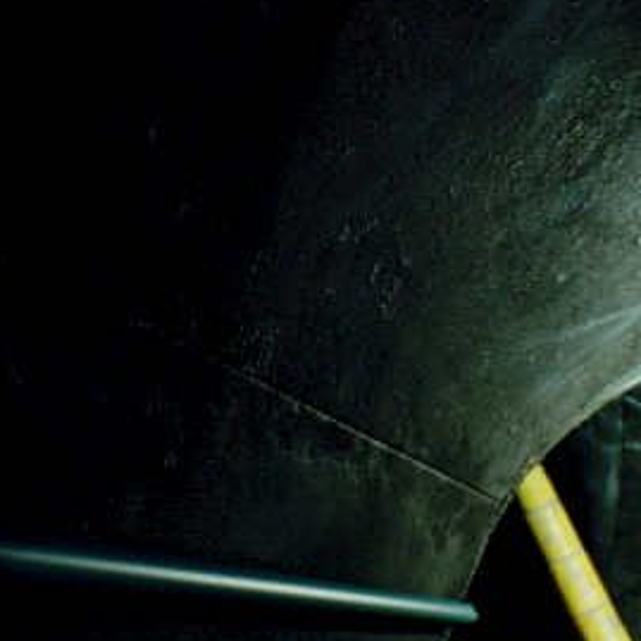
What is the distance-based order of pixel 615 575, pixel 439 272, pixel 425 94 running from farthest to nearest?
pixel 615 575 → pixel 439 272 → pixel 425 94

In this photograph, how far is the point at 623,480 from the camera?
793cm

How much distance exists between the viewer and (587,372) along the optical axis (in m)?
3.90

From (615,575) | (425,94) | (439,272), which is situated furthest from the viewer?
(615,575)

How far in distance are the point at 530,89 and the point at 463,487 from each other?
2.13 m

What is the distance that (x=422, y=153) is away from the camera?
2186 mm

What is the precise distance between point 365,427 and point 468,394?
648 mm

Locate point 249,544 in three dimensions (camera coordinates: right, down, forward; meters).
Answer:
(-0.24, 0.74, 2.52)

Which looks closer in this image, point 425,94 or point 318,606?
point 425,94

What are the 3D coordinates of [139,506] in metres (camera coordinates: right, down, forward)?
(-0.50, 0.51, 2.07)

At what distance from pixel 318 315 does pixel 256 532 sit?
2.52 ft

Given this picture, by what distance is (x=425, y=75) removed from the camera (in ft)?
6.51

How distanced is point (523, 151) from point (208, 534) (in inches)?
60.1

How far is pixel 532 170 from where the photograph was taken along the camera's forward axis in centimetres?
248

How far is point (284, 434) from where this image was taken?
249cm

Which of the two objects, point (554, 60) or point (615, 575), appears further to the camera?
point (615, 575)

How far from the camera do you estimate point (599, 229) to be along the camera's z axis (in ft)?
9.57

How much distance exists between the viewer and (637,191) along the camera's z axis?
279cm

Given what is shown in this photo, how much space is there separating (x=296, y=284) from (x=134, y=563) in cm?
88

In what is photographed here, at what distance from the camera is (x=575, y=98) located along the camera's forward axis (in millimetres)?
2285

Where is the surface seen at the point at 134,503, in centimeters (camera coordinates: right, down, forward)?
(-51, 50, 205)

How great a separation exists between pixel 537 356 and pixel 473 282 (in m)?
0.86
